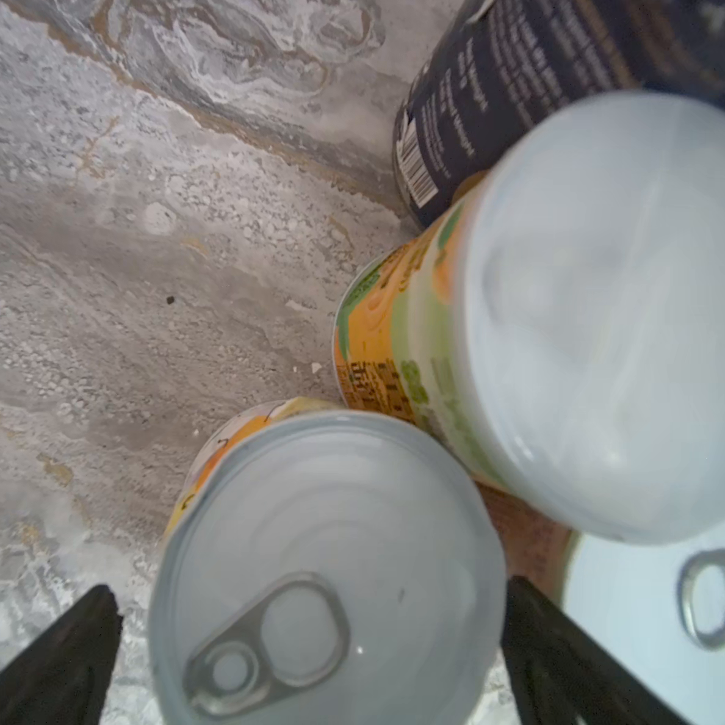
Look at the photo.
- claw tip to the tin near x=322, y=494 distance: 2.9 cm
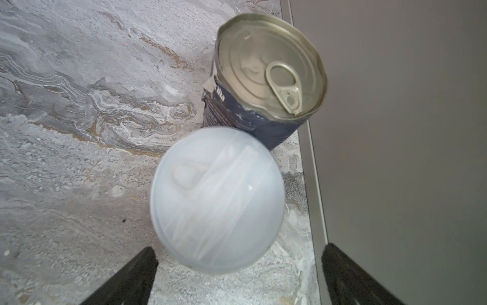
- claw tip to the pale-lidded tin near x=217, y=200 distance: 3.2 cm
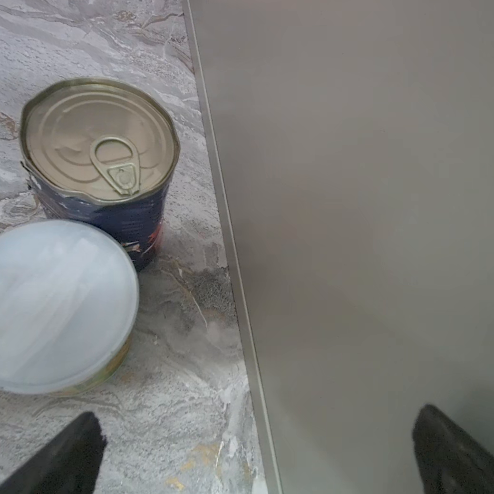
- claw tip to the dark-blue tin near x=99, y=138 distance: 14.6 cm
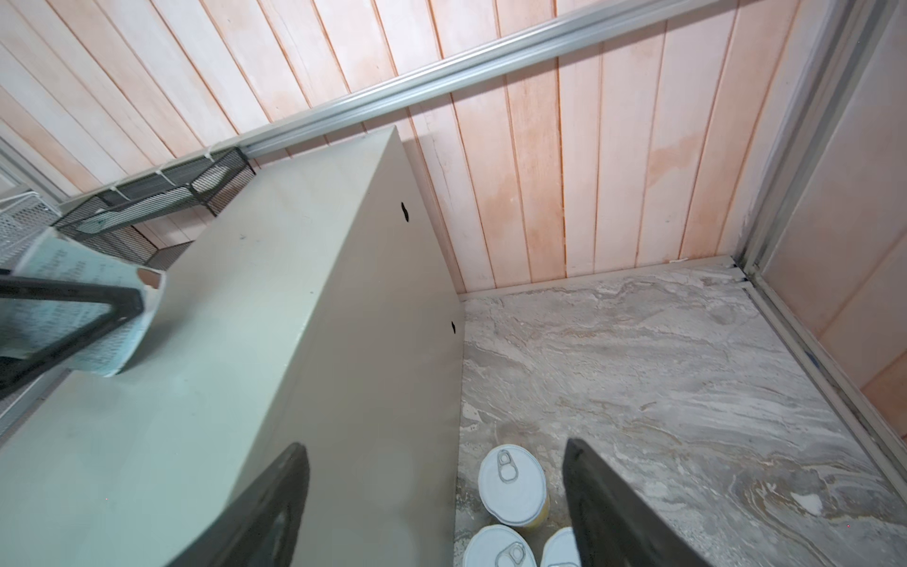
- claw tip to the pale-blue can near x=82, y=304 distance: 24.4 cm
